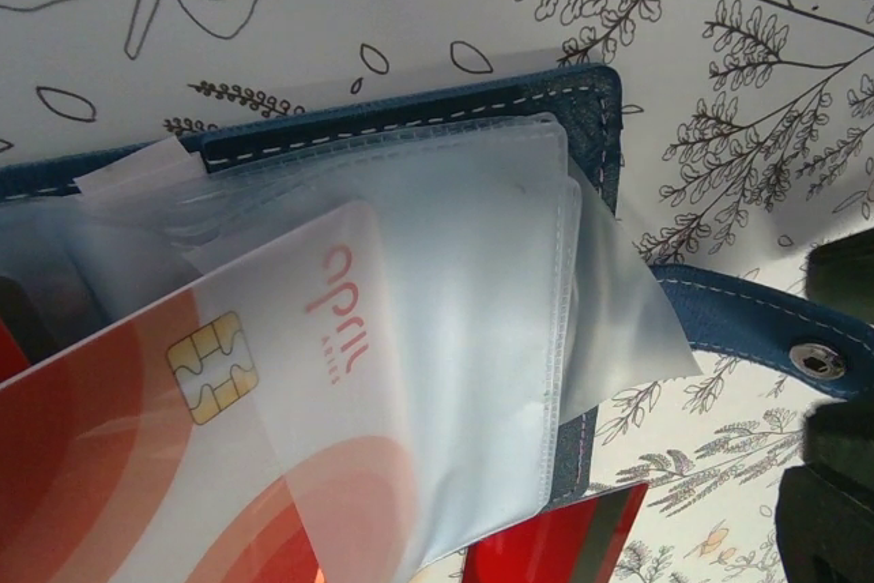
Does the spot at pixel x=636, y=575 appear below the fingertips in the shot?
Yes.
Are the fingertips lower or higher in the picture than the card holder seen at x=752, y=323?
Lower.
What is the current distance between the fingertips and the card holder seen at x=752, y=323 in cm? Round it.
6 cm.
